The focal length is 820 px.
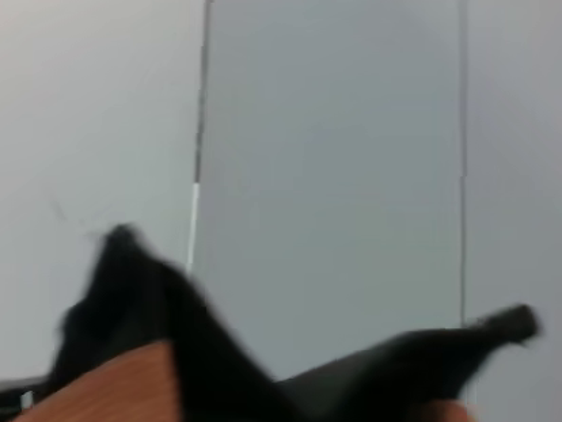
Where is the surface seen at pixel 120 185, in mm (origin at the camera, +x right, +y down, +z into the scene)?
(-176, -28, 910)

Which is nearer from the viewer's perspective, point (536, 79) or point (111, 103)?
point (536, 79)

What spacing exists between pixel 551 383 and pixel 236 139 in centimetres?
46.6

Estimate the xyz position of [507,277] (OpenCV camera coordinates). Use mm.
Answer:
(174, 51, 627)

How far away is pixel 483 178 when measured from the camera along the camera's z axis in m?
0.662

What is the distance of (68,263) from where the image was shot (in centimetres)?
86.0

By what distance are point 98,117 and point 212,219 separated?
0.166 meters

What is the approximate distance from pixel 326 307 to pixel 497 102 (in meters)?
0.244

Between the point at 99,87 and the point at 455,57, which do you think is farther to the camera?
the point at 99,87

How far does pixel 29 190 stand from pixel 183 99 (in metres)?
0.224

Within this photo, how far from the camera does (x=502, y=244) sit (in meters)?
0.636

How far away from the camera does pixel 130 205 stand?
3.001ft

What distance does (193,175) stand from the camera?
3.186 feet

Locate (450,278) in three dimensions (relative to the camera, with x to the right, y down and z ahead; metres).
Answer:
(0.138, 0.055, 0.665)

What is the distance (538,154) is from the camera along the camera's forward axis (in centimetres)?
62.9

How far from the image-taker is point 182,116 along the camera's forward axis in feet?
3.197

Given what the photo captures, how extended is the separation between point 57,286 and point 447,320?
1.344ft

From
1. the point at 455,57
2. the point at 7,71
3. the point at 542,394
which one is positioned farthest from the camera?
the point at 7,71

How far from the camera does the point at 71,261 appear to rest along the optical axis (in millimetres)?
861

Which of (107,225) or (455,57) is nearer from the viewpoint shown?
(455,57)

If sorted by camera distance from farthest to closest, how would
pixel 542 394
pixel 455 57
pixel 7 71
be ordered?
pixel 7 71
pixel 455 57
pixel 542 394

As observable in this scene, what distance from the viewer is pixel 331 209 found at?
0.789 m

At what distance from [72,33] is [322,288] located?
15.38 inches
